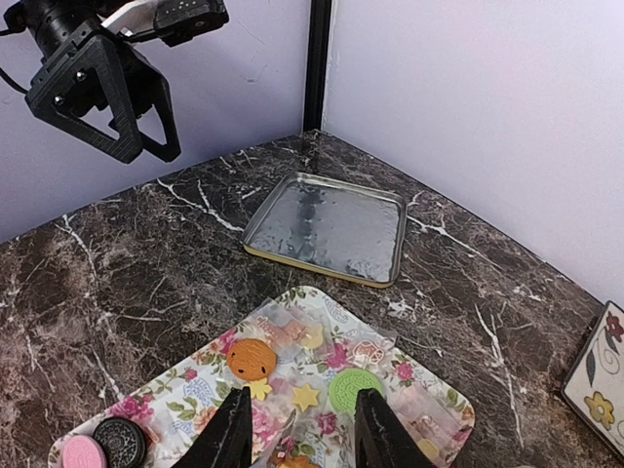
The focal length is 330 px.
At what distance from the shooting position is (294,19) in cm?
55.3

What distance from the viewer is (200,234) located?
40.3 centimetres

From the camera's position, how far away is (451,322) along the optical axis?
1.049 feet

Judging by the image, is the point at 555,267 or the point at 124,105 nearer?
the point at 124,105

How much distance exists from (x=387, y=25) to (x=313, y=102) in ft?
0.79

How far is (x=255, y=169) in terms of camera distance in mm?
535

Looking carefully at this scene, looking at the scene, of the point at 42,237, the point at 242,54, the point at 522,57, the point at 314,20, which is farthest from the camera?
the point at 314,20

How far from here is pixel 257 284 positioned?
0.35 meters

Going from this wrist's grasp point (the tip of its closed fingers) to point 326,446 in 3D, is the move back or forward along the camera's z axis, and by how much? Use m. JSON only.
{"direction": "forward", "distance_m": 0.124}

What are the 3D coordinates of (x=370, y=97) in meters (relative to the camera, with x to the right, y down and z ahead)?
(0.126, -0.260, 0.585)

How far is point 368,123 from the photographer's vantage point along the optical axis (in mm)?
614

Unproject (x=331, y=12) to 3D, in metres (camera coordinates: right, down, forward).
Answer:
(0.056, -0.441, 0.560)

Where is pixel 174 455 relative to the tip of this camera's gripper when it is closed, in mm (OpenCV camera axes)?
(-97, 114, 107)

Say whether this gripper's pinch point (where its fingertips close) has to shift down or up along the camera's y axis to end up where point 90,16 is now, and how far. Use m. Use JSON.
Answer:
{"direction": "up", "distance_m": 0.222}

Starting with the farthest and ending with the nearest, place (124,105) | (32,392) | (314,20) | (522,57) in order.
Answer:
(314,20) → (522,57) → (32,392) → (124,105)

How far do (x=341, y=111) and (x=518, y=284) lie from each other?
0.47m

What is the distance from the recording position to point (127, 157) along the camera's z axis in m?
0.18

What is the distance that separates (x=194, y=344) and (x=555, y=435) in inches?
14.02

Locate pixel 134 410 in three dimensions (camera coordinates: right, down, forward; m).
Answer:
(-0.137, 0.142, 0.221)

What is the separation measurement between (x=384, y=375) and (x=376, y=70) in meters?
0.51

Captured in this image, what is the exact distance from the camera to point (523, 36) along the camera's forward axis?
330 millimetres

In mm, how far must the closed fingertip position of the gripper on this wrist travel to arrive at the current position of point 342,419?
171

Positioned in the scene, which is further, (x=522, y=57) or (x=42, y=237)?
(x=42, y=237)

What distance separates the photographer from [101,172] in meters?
0.47

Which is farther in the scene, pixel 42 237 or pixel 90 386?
pixel 42 237

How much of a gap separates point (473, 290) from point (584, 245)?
0.21m

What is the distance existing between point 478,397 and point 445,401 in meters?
0.04
